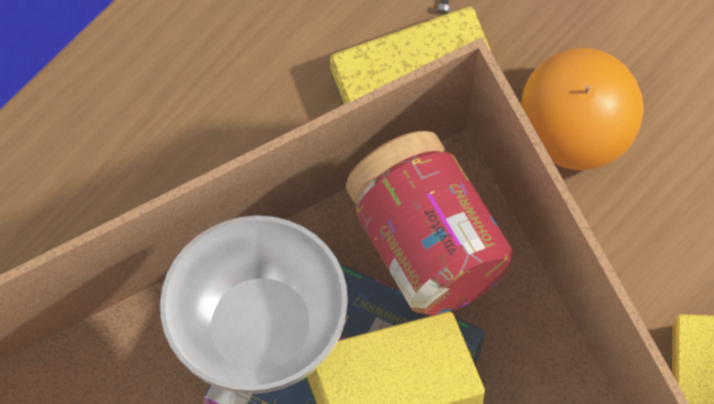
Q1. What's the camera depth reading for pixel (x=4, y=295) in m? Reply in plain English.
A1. The scene depth at pixel (x=4, y=295) is 1.7m.

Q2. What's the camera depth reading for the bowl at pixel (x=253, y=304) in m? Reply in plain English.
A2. The scene depth at the bowl at pixel (x=253, y=304) is 1.7m.

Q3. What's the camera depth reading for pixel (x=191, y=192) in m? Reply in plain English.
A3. The scene depth at pixel (x=191, y=192) is 1.6m.

